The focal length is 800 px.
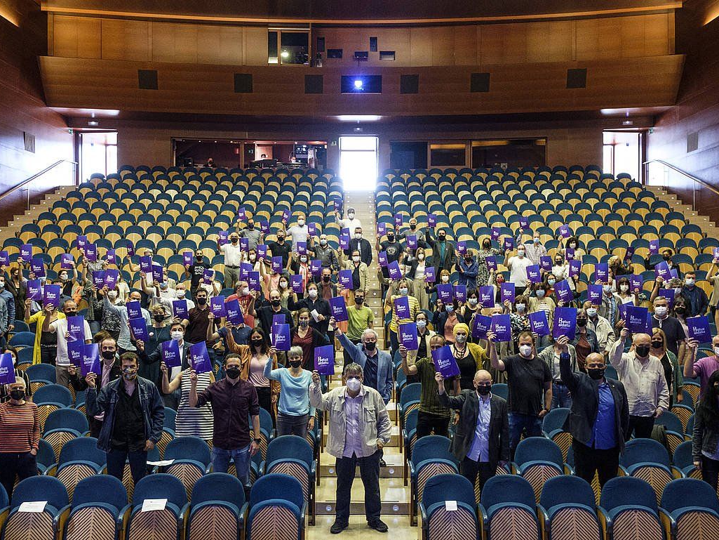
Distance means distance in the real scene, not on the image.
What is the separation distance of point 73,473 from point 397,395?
3.22 m

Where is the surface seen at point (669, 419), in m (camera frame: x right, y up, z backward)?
(2.53, -1.22, -6.53)

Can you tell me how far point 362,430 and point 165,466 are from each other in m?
1.48

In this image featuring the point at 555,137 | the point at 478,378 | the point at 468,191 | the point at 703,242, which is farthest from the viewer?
the point at 555,137

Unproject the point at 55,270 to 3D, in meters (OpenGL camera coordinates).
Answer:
(-4.09, -0.01, -10.81)

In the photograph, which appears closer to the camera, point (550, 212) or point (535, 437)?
point (535, 437)

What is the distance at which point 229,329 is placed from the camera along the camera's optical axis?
7233mm

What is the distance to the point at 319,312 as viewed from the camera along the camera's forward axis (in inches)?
333

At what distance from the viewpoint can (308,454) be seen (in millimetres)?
6039

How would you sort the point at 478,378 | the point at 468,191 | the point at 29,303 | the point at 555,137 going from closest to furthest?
the point at 478,378 < the point at 29,303 < the point at 468,191 < the point at 555,137

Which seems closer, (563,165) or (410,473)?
(410,473)

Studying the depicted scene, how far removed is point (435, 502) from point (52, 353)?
455 centimetres

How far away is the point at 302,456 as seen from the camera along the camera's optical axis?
19.8ft

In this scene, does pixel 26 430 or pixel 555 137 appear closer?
pixel 26 430

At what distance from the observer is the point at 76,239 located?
41.1ft

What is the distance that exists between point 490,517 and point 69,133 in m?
15.7

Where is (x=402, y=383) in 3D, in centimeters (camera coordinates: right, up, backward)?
(42, -110, -781)

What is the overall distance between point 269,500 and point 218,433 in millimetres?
754

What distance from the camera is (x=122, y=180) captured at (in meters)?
16.7

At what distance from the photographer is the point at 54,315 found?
26.7ft

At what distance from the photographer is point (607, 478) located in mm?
5685

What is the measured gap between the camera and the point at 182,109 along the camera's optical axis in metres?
17.4

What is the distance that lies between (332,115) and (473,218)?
5412 mm
